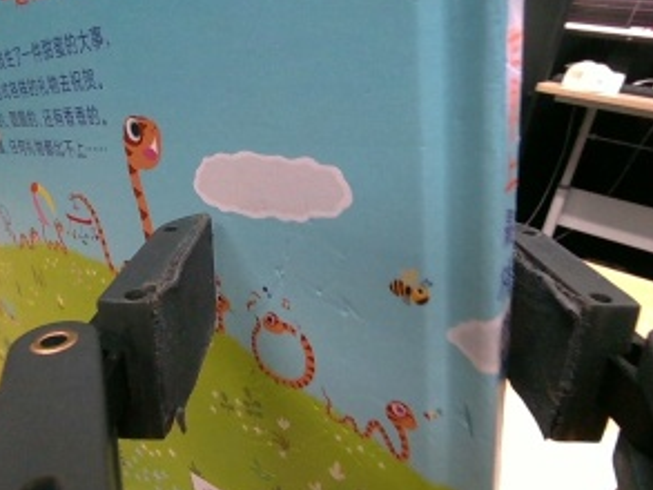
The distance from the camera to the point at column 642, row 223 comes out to 67.4 in.
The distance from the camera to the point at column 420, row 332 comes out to 3.0 in.
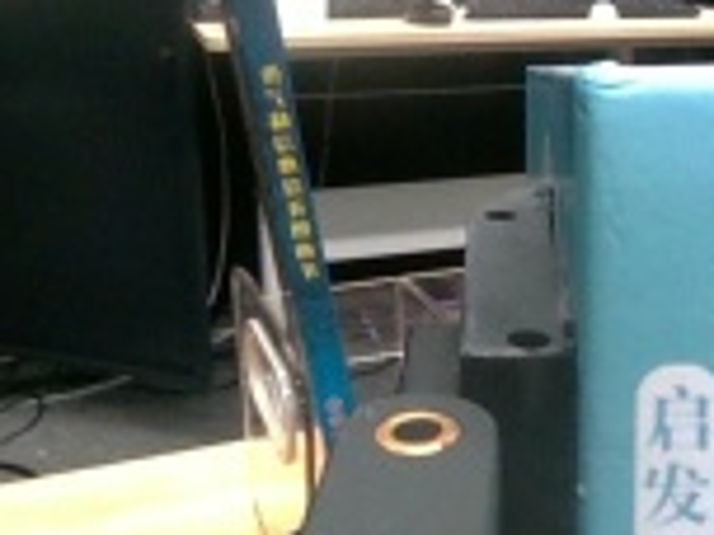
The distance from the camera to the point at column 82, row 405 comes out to 82.0 in.
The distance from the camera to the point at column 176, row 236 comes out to 70.3 in.
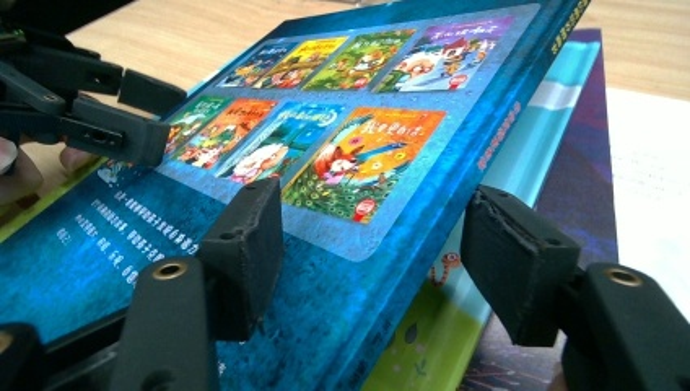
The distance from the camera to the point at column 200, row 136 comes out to 7.4 in.
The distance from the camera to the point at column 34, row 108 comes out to 5.8 in.
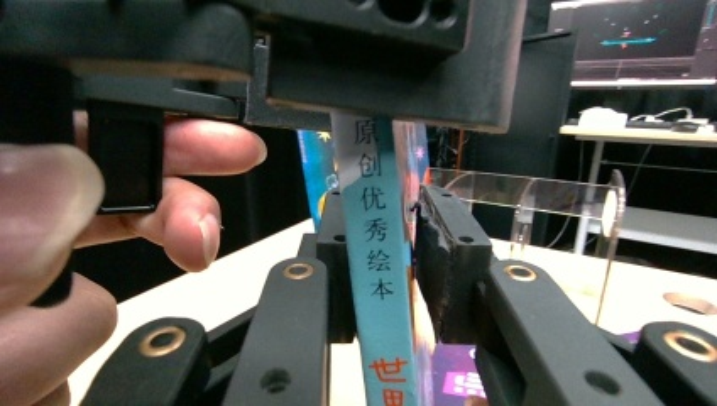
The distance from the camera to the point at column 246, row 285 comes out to 17.9 in.
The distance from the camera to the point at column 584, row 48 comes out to 61.7 in.
